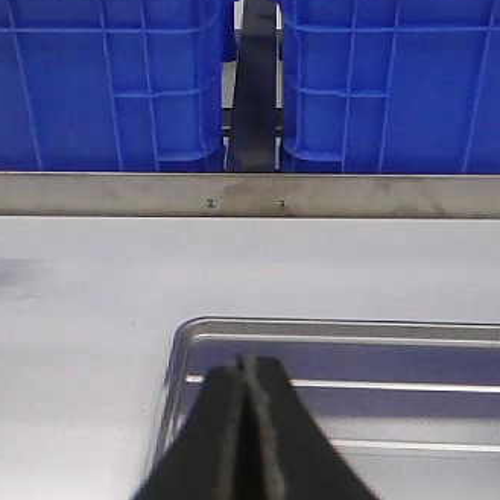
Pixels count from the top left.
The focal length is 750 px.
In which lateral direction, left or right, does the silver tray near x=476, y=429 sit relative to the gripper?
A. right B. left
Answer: A
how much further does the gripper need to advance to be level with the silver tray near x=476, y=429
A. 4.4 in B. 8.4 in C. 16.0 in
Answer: B
